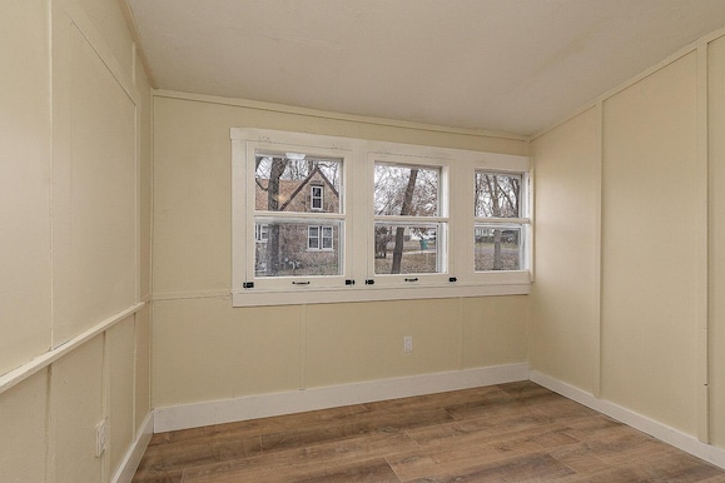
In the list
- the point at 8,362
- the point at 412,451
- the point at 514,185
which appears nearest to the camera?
the point at 8,362

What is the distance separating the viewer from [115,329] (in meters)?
1.68

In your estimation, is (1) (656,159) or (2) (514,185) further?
(2) (514,185)

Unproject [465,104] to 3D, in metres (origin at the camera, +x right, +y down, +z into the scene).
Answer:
(0.81, -1.09, 2.78)

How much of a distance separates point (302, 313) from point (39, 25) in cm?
211

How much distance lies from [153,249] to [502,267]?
2.96 m

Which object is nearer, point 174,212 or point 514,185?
point 174,212

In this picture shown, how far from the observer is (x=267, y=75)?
2.28m

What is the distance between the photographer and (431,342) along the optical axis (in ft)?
10.0

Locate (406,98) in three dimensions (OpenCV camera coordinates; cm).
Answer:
(33, -108, 264)

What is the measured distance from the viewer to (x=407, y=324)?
2.99 meters

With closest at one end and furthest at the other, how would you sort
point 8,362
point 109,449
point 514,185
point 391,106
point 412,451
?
point 8,362, point 109,449, point 412,451, point 391,106, point 514,185

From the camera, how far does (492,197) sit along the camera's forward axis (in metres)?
3.34

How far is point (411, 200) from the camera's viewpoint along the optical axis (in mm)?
3067

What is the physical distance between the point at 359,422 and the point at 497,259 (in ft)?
6.32

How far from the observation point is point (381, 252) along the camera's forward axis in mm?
2968

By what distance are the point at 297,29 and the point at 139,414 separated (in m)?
2.43

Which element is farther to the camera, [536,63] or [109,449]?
[536,63]

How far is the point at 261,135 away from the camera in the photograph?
2.56 m

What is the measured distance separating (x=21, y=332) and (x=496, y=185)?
3.39 metres

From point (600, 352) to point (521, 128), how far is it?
202 cm

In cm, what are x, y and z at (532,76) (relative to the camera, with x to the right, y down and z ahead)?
(119, -116, 247)

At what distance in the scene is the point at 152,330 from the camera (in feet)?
7.72
